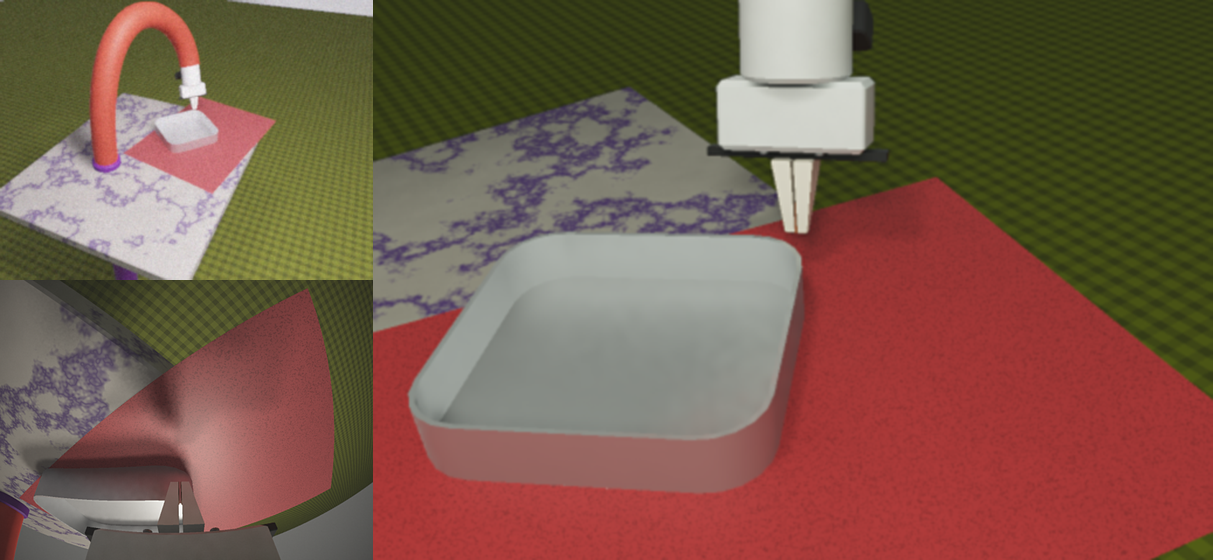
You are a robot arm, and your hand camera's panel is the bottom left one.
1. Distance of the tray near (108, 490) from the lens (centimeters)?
15.0
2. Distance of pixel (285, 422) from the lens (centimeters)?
14.2
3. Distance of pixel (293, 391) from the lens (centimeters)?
12.2
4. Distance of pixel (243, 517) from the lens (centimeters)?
29.0
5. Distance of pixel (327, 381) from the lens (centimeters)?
11.7
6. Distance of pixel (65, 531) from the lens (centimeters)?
36.5
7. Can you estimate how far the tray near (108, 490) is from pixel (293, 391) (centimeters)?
17.0
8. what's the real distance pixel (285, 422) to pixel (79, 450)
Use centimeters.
18.0
